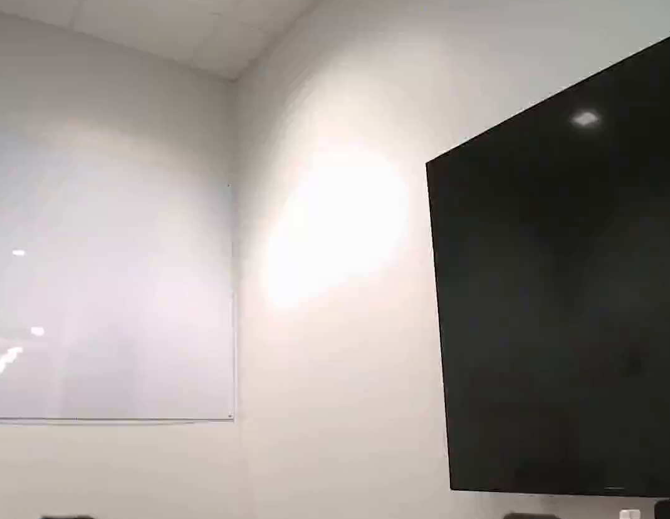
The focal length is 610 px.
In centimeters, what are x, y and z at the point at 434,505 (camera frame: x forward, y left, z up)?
(181.5, -32.2, -75.1)

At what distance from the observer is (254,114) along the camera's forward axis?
10.149ft

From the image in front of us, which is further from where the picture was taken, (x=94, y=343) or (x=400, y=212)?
(x=94, y=343)

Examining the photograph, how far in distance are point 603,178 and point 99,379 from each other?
2.064m

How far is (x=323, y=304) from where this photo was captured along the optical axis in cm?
241.8

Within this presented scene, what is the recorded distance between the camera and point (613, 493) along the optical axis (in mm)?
1240

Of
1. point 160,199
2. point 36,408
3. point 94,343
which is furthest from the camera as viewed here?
point 160,199

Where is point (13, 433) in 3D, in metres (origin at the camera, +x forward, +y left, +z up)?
(2.227, 1.268, -0.657)

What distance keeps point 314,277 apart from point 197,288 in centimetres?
71.3

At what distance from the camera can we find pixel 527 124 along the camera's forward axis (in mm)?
1583

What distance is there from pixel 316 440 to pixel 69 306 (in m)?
1.196

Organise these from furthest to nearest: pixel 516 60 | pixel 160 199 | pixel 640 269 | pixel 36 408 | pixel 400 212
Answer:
pixel 160 199 > pixel 36 408 > pixel 400 212 > pixel 516 60 > pixel 640 269

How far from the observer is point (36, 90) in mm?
2694

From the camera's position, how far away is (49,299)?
2.476 m

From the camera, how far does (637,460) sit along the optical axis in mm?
1214

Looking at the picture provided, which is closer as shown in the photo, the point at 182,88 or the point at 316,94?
the point at 316,94

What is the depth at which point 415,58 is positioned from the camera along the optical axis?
2.176 meters

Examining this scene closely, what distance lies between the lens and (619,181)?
135.8cm

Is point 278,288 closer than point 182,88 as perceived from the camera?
Yes

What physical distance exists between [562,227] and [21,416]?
2076 mm

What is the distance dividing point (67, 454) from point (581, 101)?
2203 mm

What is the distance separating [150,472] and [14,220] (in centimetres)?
122.3

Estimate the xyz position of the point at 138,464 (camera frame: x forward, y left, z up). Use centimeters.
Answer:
(248.4, 84.2, -86.0)
